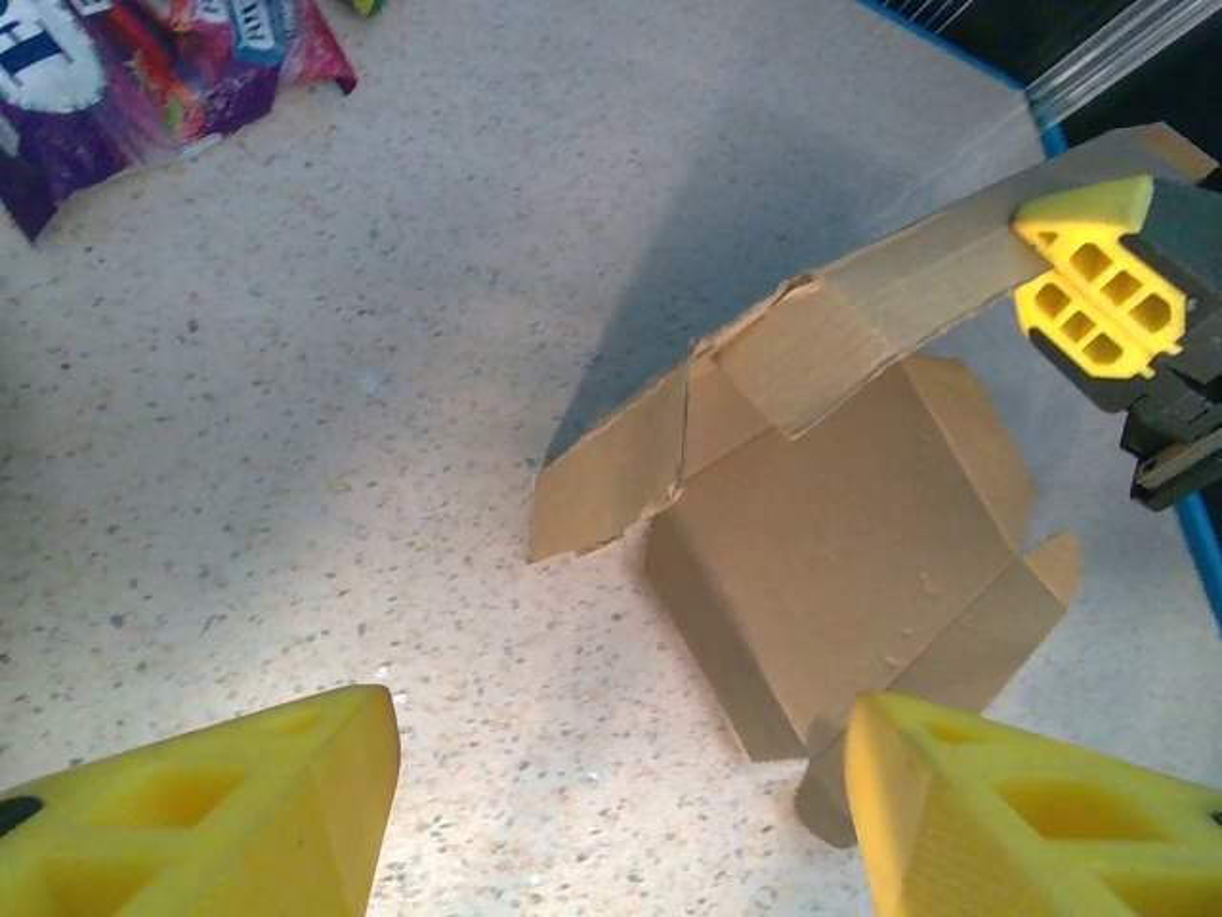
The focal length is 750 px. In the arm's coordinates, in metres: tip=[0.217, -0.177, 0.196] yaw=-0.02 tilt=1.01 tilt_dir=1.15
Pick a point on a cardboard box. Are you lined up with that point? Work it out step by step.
Cardboard box: pixel (829, 444)
Going straight down, the gripper lands at: (321, 763)
Gap right in the picture ≈ 0.240 m
Gap up in the picture ≈ 0.169 m
Picture right, in the arm's axes = (cos(yaw), sin(yaw)) = (cos(-0.02), sin(-0.02)) = (1.000, -0.020)
Picture up, in the arm's axes = (-sin(yaw), cos(yaw)) = (0.020, 1.000)
Move = gap right × picture right + gap up × picture up = 0.240 × (1.000, -0.020) + 0.169 × (0.020, 1.000) = (0.243, 0.164) m
Target = tip + move = (0.217, -0.177) + (0.243, 0.164) = (0.460, -0.013) m
Distance to move = √(0.243² + 0.164²) = 0.293 m
Lined up (within 0.02 m)? 0.293 ≥ 0.02, so no
